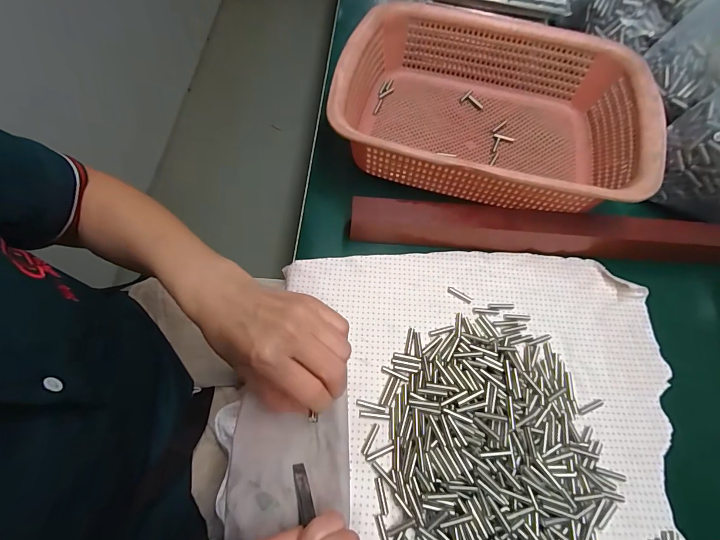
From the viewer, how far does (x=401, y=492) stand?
0.25m

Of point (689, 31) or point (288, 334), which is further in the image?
point (689, 31)

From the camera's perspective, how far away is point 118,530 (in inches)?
10.87

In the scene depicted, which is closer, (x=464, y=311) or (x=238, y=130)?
(x=464, y=311)

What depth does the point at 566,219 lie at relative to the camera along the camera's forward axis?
12.94 inches

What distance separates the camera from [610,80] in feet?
1.27

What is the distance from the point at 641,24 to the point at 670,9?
28 millimetres

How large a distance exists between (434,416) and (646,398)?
188mm

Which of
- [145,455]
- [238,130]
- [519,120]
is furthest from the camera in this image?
[238,130]

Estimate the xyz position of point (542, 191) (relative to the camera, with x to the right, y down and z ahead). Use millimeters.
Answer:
(162, -70, 314)

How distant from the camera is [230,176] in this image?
5.027 feet

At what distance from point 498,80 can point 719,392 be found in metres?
0.46

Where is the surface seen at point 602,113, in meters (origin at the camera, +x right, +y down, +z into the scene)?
(0.268, -0.173, 0.391)

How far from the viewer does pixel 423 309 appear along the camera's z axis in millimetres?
319

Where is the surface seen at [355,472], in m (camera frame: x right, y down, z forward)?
(-0.004, 0.148, 0.257)

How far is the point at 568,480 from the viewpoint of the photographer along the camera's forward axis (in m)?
0.26

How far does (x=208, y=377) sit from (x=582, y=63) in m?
0.56

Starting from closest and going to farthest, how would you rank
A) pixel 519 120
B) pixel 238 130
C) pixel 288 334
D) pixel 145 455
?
pixel 288 334, pixel 145 455, pixel 519 120, pixel 238 130

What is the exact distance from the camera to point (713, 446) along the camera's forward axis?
41.7 centimetres

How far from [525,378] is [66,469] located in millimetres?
318

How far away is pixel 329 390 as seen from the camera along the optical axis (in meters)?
0.23

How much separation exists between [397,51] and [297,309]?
1.188 ft

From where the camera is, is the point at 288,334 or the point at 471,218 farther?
the point at 471,218
